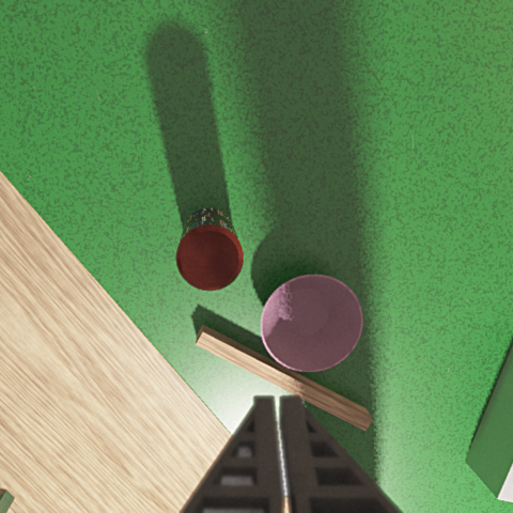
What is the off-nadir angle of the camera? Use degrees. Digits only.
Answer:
14
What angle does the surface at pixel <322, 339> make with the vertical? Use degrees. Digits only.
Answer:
38
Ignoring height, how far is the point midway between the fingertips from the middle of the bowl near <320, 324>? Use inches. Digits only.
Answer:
5.1
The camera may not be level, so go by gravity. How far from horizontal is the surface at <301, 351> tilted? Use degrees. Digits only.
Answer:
55
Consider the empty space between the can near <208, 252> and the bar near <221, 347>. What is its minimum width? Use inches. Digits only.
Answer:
3.0
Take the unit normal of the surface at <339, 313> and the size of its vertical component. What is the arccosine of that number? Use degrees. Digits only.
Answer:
53
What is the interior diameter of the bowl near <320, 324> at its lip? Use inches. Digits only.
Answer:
4.0
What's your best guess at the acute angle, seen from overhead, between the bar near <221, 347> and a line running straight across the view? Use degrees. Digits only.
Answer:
30
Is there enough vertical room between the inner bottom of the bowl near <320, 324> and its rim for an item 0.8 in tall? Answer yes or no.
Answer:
Yes.
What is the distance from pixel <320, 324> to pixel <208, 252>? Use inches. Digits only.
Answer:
8.3
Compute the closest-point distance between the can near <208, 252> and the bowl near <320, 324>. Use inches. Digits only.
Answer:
2.3
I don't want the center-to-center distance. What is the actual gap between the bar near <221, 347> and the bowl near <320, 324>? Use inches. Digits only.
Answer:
0.8
